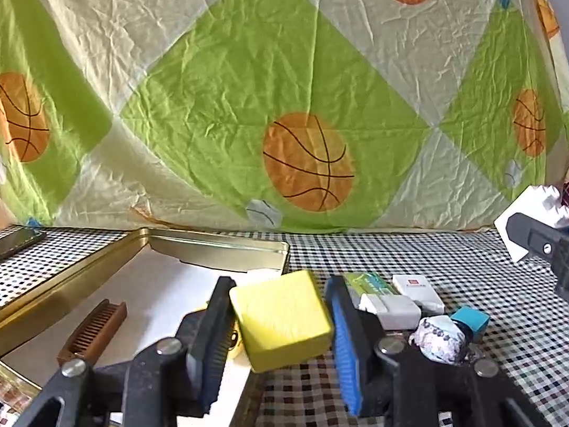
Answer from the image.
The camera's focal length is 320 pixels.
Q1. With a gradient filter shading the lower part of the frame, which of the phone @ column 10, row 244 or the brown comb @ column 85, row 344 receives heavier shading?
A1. The brown comb

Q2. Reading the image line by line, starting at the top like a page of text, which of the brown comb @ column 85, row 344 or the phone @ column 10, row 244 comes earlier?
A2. The phone

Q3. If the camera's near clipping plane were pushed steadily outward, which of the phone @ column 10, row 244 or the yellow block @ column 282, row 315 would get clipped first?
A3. The yellow block

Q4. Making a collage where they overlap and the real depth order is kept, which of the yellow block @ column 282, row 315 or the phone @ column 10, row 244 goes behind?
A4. The phone

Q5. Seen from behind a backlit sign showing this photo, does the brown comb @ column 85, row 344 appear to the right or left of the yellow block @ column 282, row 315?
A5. Right

